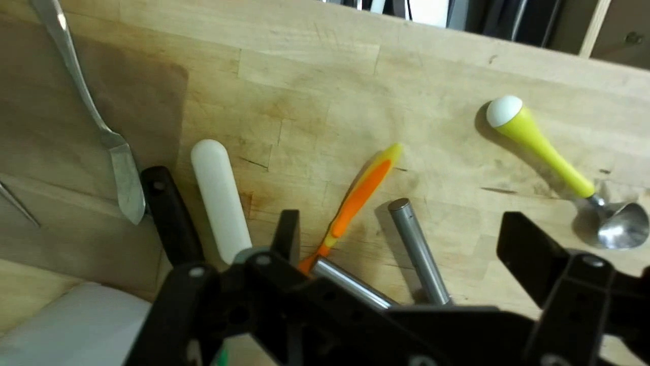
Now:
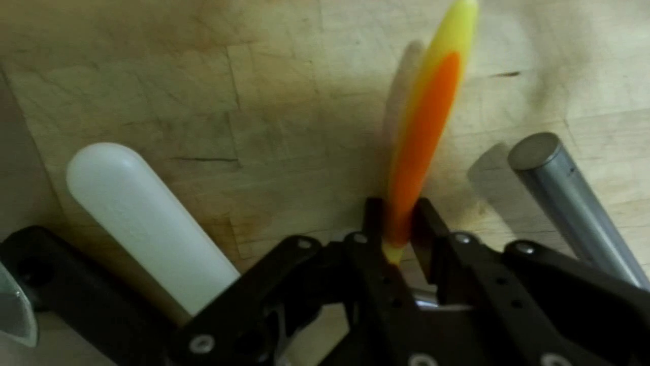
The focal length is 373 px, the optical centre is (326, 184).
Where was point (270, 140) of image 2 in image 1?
[286, 163]
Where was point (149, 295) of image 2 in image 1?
[195, 222]
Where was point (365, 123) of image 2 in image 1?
[332, 170]
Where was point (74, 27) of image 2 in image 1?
[223, 91]
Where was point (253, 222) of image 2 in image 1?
[263, 201]
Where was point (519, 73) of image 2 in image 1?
[406, 170]
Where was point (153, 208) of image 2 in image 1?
[223, 176]
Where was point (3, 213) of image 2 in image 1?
[148, 156]
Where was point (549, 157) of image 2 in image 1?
[402, 207]
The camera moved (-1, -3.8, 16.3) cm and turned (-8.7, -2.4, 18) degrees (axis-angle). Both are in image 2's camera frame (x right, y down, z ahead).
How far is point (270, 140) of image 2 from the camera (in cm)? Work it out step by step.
In image 1: (286, 163)
Lens distortion: small
Without the rotation = (286, 163) rotated by (8.7, 2.4, -18) degrees = (287, 118)
Parallax in y = 118 − 140 = -22 px
Pixels from centre = 118 − 184 = -66 px
Depth = (focal length × move down − pixels from centre × move ahead) / parallax = (373 × (-3.8) − (-66) × 16.3) / (-22) = (-1417.4 − (-1075.8)) / (-22) = -341.6 / (-22) = 15.5 cm
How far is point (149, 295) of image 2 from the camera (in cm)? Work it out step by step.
In image 1: (195, 222)
Lens distortion: small
Without the rotation = (195, 222) rotated by (8.7, 2.4, -18) degrees = (222, 201)
Parallax in y = 201 − 295 = -94 px
Pixels from centre = 201 − 184 = 17 px
Depth = (focal length × move down − pixels from centre × move ahead) / parallax = (373 × (-3.8) − 17 × 16.3) / (-94) = (-1417.4 − 277.1) / (-94) = -1694.5 / (-94) = 18.0 cm
